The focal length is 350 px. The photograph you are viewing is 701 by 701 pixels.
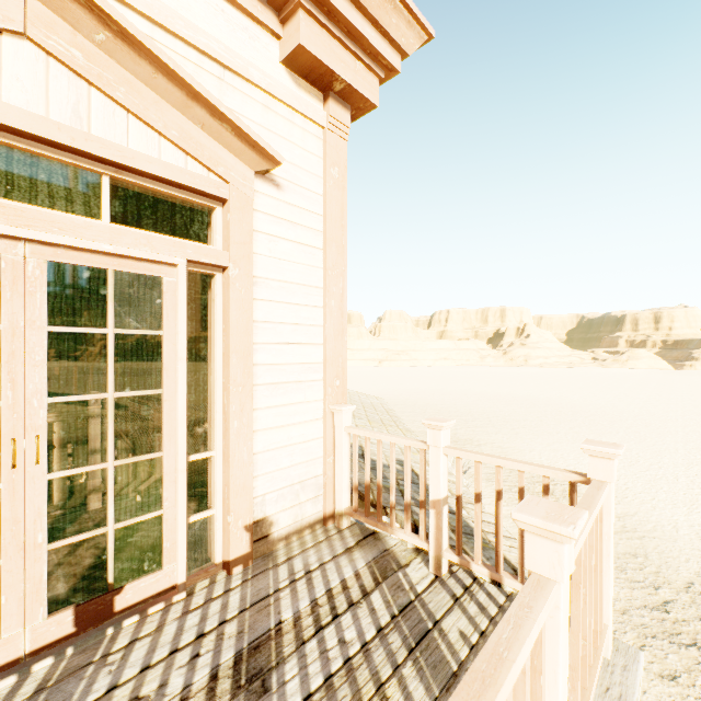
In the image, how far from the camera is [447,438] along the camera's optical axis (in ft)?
7.91

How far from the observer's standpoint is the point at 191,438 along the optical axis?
1134 cm

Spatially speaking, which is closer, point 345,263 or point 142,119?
point 142,119

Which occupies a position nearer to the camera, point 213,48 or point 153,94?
point 153,94

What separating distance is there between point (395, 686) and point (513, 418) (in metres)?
26.8

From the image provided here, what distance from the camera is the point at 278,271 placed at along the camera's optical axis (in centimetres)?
272

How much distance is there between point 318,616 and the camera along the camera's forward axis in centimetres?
203

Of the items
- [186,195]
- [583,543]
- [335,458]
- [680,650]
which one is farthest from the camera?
[680,650]

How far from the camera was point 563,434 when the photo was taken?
819 inches

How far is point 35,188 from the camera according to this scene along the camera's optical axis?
11.5 feet

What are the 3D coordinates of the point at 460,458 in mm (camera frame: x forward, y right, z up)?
(2314, 727, -712)

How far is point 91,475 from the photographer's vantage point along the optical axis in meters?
3.37

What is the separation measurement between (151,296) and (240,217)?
31.3ft

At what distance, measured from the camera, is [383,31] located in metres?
2.99

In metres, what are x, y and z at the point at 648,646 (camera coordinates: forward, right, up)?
(5.88, 5.01, -4.97)

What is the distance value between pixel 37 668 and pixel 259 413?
1.62 m

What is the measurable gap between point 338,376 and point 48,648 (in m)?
2.35

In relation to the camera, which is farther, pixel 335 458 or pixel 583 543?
pixel 335 458

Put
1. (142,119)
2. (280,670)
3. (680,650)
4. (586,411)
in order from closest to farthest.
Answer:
(280,670) → (142,119) → (680,650) → (586,411)

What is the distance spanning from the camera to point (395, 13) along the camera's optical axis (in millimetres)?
2945

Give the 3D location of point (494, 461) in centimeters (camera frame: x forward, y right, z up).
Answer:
(214, 88, -68)

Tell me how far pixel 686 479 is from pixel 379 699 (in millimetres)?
17919

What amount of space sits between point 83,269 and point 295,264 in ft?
19.1
